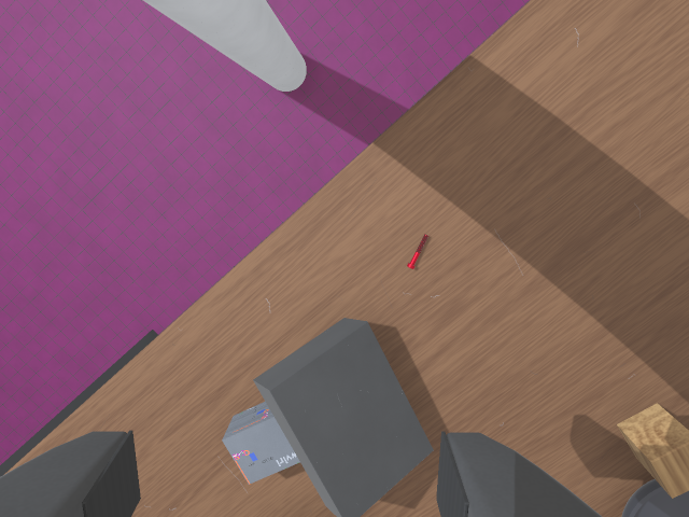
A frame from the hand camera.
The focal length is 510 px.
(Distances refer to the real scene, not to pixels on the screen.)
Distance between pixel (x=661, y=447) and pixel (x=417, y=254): 9.2 in
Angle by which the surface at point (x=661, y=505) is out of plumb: 90°
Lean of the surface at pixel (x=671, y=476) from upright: 90°
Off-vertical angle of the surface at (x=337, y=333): 0°
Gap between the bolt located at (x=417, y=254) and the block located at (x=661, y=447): 8.7 in
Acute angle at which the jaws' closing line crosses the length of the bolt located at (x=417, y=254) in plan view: 66°
